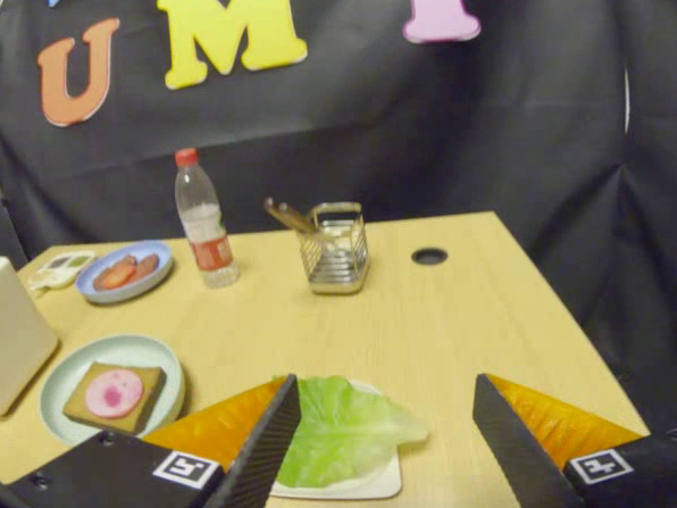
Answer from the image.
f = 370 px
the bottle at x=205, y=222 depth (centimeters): 52
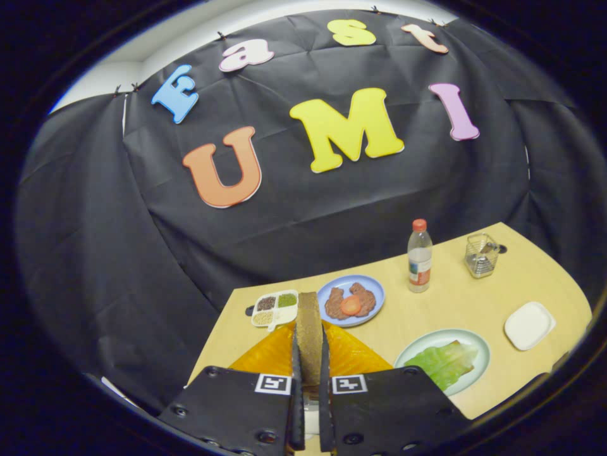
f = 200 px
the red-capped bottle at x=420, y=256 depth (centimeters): 44
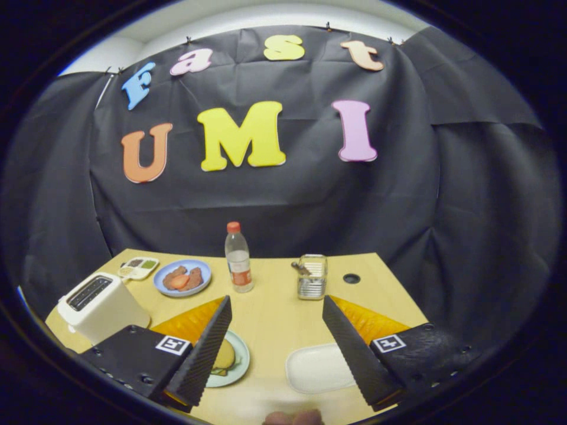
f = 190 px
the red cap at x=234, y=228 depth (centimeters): 46
